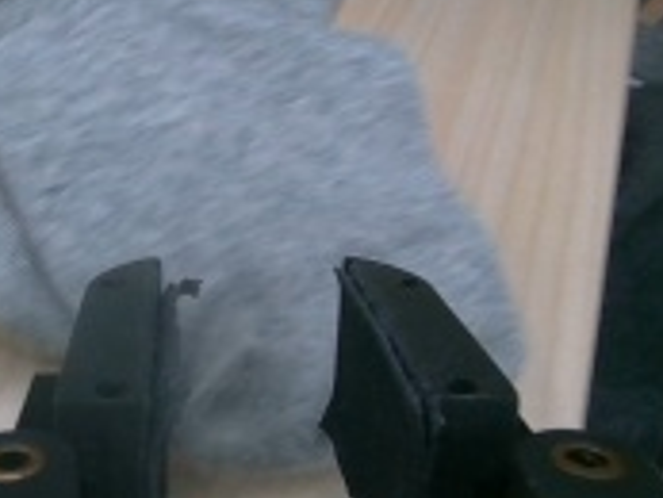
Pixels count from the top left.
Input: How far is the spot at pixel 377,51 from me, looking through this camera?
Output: ~16.9 cm.
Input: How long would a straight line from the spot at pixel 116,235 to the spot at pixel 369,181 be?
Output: ~4.9 cm.
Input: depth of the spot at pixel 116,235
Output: ~11.0 cm.
